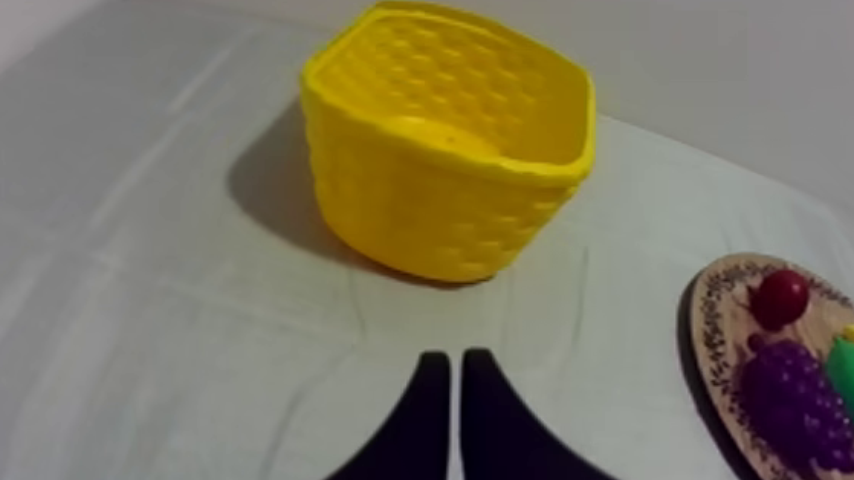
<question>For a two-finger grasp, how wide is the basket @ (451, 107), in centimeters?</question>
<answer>17.3 centimeters</answer>
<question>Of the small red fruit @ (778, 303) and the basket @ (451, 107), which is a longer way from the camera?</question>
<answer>The basket</answer>
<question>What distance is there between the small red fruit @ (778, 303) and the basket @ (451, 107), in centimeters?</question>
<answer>34.7 centimeters</answer>
